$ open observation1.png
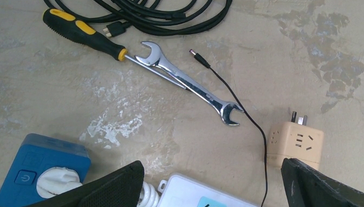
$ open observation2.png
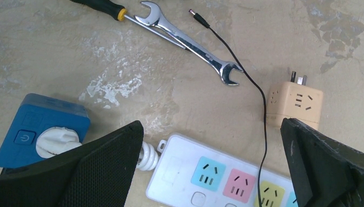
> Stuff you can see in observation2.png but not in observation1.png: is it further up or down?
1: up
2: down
2
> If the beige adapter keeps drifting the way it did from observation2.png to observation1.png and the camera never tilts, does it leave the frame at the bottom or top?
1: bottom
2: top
1
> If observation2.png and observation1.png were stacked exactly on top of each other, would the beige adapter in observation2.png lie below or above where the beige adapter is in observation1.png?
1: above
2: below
1
